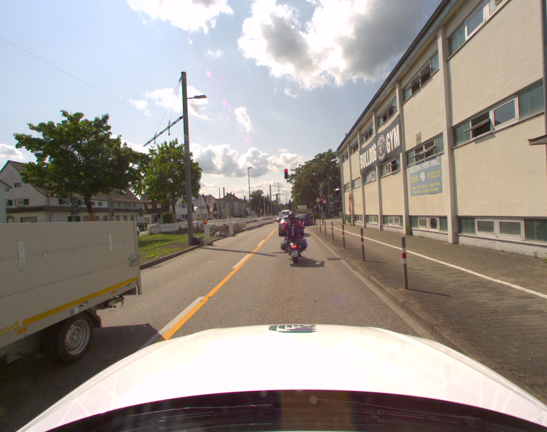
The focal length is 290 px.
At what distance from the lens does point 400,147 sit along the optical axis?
14.6 meters

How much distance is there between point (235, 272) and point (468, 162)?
832 cm

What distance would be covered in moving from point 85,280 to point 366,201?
842 inches

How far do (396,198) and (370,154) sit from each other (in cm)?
558

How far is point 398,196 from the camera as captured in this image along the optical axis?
15.6 m

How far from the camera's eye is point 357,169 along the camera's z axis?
2460 centimetres

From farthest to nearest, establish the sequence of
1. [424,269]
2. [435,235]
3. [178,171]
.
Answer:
[178,171]
[435,235]
[424,269]

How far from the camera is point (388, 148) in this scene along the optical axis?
16.6 metres

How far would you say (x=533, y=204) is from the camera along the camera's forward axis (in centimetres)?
681

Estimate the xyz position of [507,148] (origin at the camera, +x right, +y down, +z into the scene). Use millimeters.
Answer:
(6404, -1830, 7547)

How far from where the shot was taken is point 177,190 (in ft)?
124

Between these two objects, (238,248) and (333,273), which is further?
(238,248)

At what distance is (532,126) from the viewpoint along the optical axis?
669cm

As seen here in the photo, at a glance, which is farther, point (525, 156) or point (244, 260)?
point (244, 260)

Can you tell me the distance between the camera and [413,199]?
13.7 metres

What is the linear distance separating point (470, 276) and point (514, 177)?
370cm

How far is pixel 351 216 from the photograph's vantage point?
89.9 ft

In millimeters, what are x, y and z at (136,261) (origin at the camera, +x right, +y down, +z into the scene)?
(-2115, 698, 4570)

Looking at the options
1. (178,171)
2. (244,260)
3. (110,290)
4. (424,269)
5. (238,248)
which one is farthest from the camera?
(178,171)

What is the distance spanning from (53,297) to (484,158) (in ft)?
34.6

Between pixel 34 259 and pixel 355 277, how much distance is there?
5.95m

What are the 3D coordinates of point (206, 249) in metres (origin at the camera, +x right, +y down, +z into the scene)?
(-3.43, 1.72, 15.12)

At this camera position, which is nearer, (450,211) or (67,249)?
(67,249)
